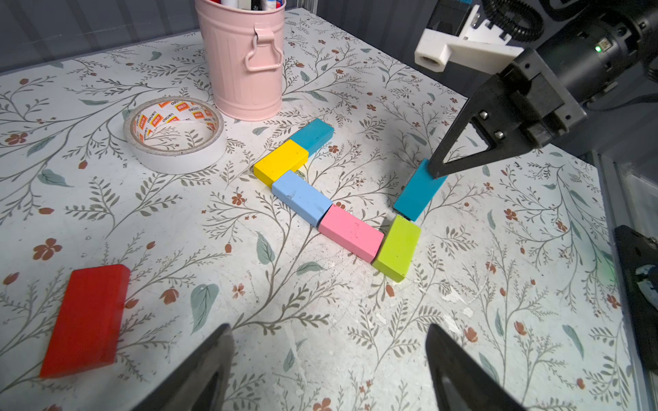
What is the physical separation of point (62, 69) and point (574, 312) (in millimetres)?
652

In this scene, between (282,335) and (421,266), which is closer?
(282,335)

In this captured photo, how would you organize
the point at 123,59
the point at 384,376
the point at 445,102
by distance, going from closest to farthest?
the point at 384,376 → the point at 123,59 → the point at 445,102

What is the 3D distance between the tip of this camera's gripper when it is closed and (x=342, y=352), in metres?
0.104

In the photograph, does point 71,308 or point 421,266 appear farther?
point 421,266

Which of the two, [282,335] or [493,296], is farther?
[493,296]

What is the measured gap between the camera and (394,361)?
0.185 metres

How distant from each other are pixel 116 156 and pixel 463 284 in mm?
376

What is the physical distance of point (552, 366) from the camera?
0.209 m

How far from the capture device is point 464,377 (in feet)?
0.224

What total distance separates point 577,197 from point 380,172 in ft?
1.096

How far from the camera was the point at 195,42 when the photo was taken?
0.383m

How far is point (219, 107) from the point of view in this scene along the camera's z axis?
0.984ft

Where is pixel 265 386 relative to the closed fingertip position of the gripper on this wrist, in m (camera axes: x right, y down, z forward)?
(-0.044, 0.068, 0.064)

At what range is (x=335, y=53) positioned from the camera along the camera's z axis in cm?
47.2

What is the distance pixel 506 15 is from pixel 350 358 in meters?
0.306

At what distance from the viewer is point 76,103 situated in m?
0.261

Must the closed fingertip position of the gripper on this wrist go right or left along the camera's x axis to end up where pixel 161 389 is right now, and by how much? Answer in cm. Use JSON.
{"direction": "left", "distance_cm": 4.6}

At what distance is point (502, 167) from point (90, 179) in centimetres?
52.6

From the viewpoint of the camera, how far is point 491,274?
0.251m

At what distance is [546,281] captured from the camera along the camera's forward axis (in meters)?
0.260

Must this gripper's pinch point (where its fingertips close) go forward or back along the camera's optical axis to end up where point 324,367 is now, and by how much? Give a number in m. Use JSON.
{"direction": "forward", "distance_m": 0.077}

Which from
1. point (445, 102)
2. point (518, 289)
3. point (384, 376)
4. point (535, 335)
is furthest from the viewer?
point (445, 102)

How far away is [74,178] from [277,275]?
0.207 metres

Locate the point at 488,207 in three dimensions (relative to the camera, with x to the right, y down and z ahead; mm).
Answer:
(215, 3, 309)

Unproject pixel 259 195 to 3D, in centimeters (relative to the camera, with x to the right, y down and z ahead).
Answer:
(-7.3, -0.9, 24.5)

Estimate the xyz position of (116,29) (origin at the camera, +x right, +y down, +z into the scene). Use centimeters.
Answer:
(-32.8, -25.4, 35.5)
